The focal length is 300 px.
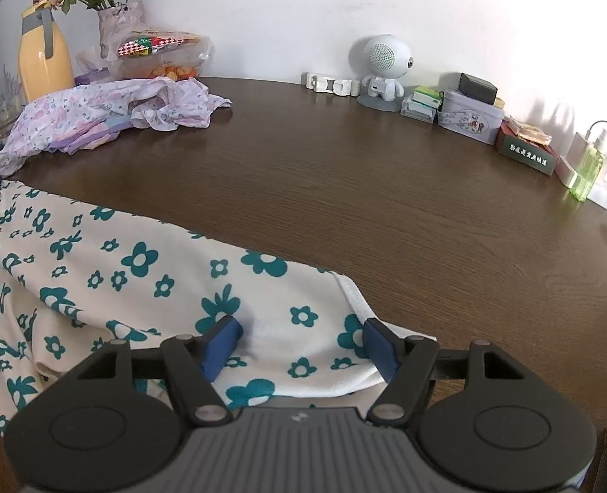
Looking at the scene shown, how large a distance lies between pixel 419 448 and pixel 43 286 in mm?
241

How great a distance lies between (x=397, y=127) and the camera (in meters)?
0.41

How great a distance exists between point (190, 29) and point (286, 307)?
0.74m

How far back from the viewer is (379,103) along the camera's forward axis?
467mm

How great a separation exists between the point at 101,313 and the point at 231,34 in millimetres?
650

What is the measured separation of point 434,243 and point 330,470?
221 millimetres

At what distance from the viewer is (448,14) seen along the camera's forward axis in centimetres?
36.3

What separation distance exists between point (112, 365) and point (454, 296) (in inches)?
8.01

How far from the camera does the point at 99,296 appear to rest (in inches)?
6.58

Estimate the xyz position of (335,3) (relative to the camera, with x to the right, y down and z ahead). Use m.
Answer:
(0.060, -0.455, 0.435)

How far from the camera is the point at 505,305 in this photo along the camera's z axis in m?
0.19

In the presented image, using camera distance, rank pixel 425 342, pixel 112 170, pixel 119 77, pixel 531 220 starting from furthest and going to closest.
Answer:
pixel 119 77, pixel 112 170, pixel 531 220, pixel 425 342

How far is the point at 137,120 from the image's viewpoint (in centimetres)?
37.3

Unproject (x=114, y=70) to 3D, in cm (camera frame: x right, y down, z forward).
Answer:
(-35.4, -33.4, 42.1)

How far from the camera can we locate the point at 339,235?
234mm

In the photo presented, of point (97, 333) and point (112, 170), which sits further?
point (112, 170)

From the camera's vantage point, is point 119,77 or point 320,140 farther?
point 119,77

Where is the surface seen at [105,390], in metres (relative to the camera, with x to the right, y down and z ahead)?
(-0.047, 0.034, 0.055)

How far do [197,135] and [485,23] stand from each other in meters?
0.50

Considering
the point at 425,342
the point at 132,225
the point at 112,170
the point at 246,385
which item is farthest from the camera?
the point at 112,170

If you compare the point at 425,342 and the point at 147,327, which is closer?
the point at 425,342

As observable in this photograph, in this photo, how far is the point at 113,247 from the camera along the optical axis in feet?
0.64

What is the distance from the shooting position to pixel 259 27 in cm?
51.9
